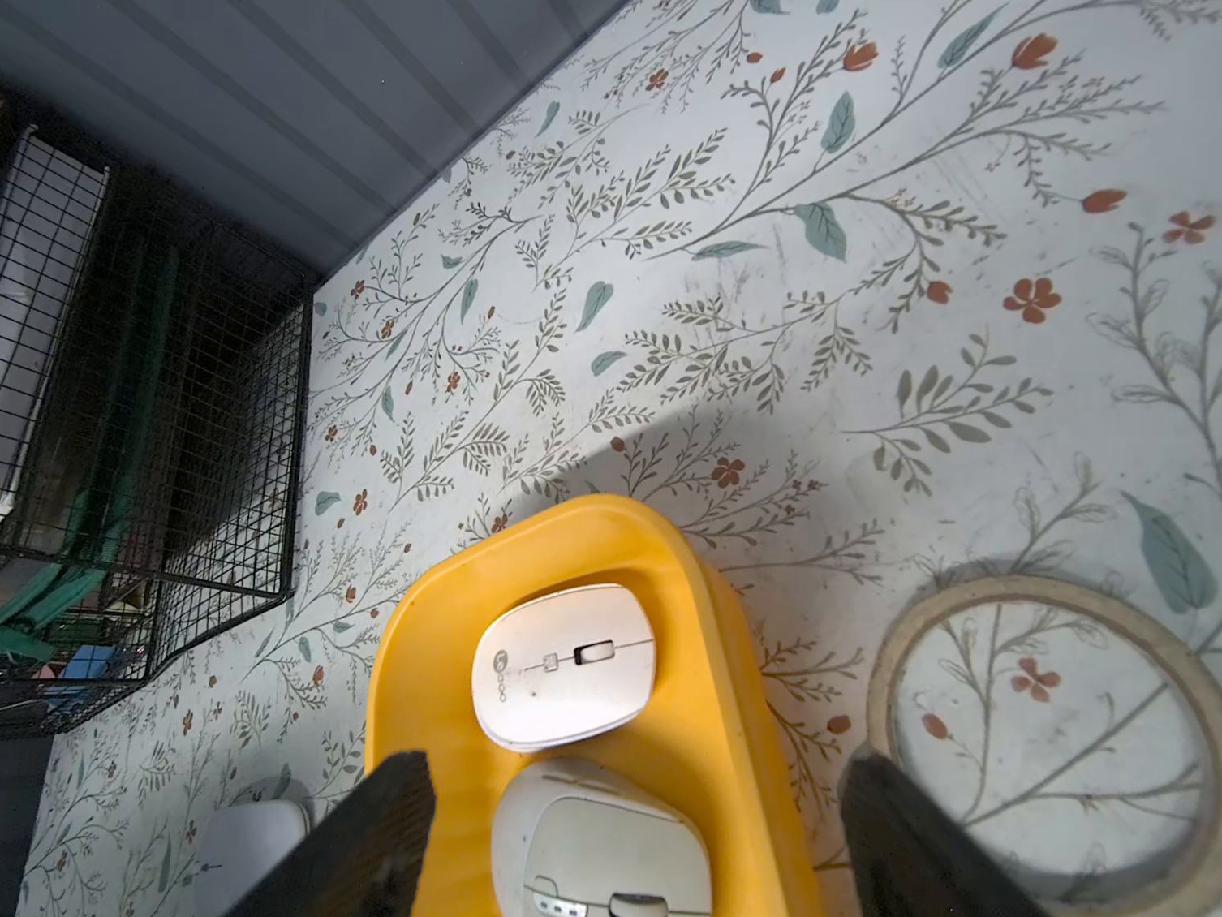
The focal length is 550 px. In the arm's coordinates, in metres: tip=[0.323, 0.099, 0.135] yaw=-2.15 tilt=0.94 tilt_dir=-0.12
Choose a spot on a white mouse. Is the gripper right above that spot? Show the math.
White mouse: at (565, 656)
Spot straight below the gripper: (825, 733)
Error right in the image ≈ -0.097 m
Error up in the image ≈ 0.025 m
Image right, in the arm's axes = (cos(yaw), sin(yaw)) = (cos(-2.15), sin(-2.15)) = (-0.547, -0.837)
Image up, in the arm's axes = (-sin(yaw), cos(yaw)) = (0.837, -0.547)
Move = error right * image right + error up * image up = -0.097 * (-0.547, -0.837) + 0.025 * (0.837, -0.547) = (0.074, 0.068) m
Target = tip + move = (0.323, 0.099) + (0.074, 0.068) = (0.397, 0.167) m
Distance to move = sqrt(0.074^2 + 0.068^2) = 0.100 m
Lined up (within 0.02 m)? 0.100 >= 0.02, so no
